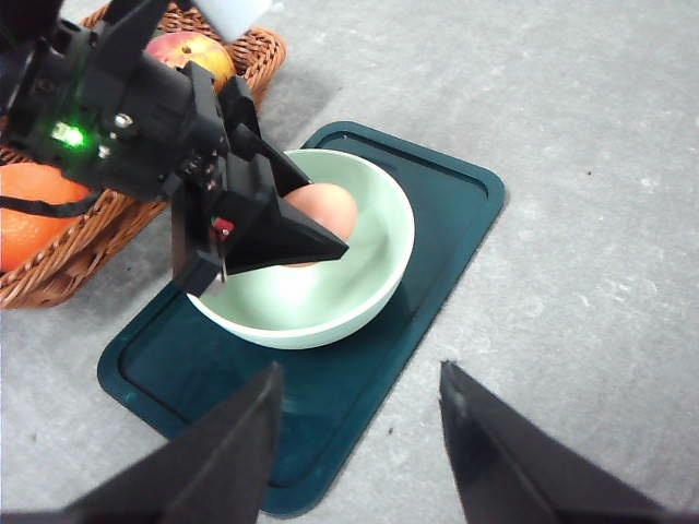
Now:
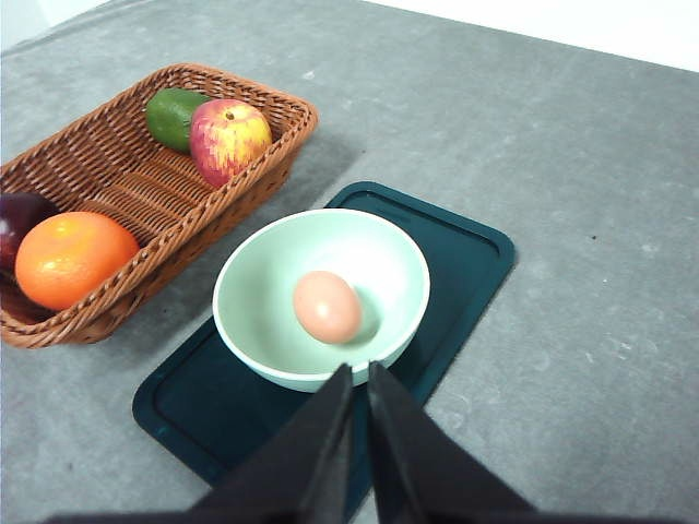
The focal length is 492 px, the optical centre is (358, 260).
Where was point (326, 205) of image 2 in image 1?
[299, 148]
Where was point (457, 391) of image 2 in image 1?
[445, 341]
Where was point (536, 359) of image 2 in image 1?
[529, 305]
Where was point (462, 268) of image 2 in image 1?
[449, 211]
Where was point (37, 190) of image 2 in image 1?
out of view
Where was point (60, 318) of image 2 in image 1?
[6, 279]
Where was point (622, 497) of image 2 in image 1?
[620, 445]
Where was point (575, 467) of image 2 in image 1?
[570, 416]
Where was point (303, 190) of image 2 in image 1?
[275, 133]
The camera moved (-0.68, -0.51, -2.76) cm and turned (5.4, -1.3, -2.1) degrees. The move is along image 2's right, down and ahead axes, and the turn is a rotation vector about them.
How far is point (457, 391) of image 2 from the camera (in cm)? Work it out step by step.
Same point in image 1: (445, 341)
Lens distortion: small
Corrected for the turn = (445, 341) rotated by (-5.4, 1.3, 2.1) degrees = (455, 393)
Disparity in x = 455 − 457 = -2 px, too small to triangulate
Depth by eye ≈ 32.1 cm
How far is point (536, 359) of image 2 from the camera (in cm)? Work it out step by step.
Same point in image 1: (529, 305)
Lens distortion: small
Corrected for the turn = (529, 305) rotated by (-5.4, 1.3, 2.1) degrees = (541, 359)
Disparity in x = 541 − 536 = 5 px, too small to triangulate
Depth by eye ≈ 33.1 cm
